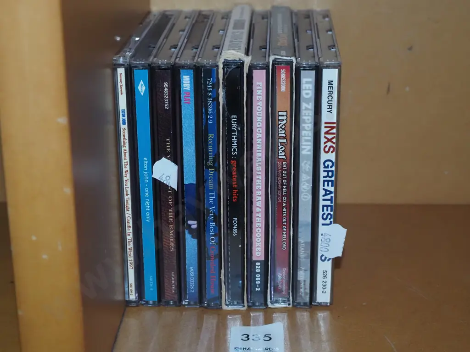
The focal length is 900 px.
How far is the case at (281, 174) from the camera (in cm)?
49.5
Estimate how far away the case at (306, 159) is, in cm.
49.4
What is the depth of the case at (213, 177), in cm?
49.4
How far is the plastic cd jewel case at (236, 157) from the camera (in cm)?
49.3
